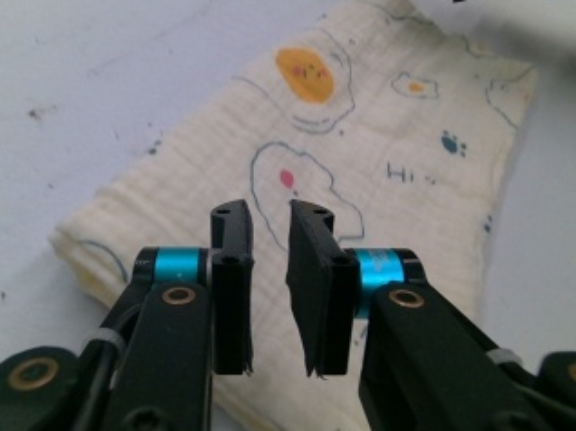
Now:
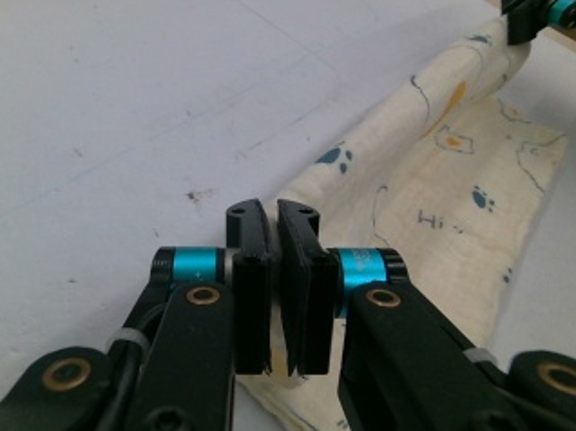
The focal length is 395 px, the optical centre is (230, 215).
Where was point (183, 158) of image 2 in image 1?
[27, 81]
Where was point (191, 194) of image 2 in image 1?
[32, 112]
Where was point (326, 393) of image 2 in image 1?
hidden
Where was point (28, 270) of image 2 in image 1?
out of view
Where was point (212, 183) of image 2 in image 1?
[58, 101]
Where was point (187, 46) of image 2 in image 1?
out of view
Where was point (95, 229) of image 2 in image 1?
out of view
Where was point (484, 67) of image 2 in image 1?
out of view
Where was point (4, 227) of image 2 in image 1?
out of view
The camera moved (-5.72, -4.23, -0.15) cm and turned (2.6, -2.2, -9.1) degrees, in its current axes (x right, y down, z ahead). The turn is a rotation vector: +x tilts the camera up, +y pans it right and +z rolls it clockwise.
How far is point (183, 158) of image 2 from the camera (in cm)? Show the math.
Match in image 1: (27, 81)
Lens distortion: small
Corrected for the turn = (27, 81) rotated by (-2.6, 2.2, 9.1) degrees = (70, 75)
Parallax in x = 70 − 183 = -113 px
Pixels from centre = 70 − 230 = -160 px
Depth = (focal length × move right − pixels from centre × move ahead) / parallax = (395 × (-5.72) − (-160) × (-0.15)) / (-113) = (-2259.4 − 24) / (-113) = -2283.4 / (-113) = 20.2 cm
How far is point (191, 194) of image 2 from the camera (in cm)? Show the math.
Match in image 1: (32, 112)
Lens distortion: small
Corrected for the turn = (32, 112) rotated by (-2.6, 2.2, 9.1) degrees = (70, 105)
Parallax in x = 70 − 191 = -121 px
Pixels from centre = 70 − 230 = -160 px
Depth = (focal length × move right − pixels from centre × move ahead) / parallax = (395 × (-5.72) − (-160) × (-0.15)) / (-121) = (-2259.4 − 24) / (-121) = -2283.4 / (-121) = 18.9 cm
